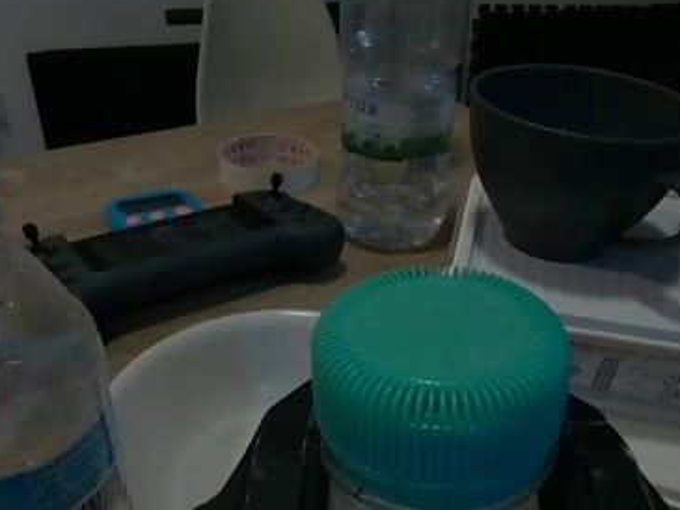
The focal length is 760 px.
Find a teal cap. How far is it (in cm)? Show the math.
Pixel: (440, 363)
Edge pixels: (313, 393), (567, 393)
Span in the image = 567 - 313 = 254 px
Real span ≈ 2.5 cm
Depth = focal length × real span / span in the image = 760 × 2.5 / 254 = 7.5 cm
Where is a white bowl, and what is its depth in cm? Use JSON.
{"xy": [190, 397], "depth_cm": 35.6}
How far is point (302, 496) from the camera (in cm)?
7.4
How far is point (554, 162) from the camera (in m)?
0.298
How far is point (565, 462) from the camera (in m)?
0.081
